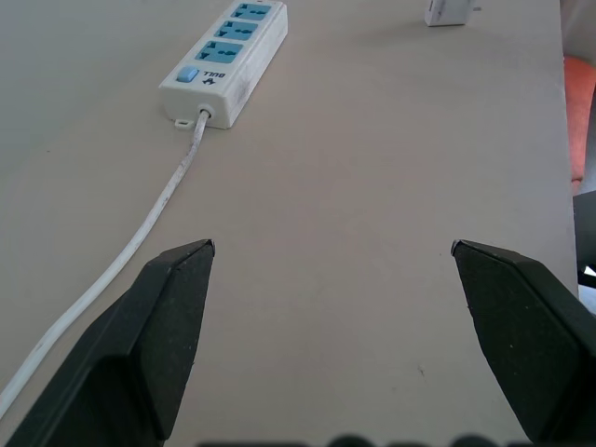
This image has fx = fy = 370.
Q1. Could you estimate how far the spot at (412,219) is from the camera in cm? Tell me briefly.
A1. Approximately 24.5 cm.

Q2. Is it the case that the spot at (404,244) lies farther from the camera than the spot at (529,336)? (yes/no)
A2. Yes

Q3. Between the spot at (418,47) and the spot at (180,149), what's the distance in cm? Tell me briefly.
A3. ~26.6 cm

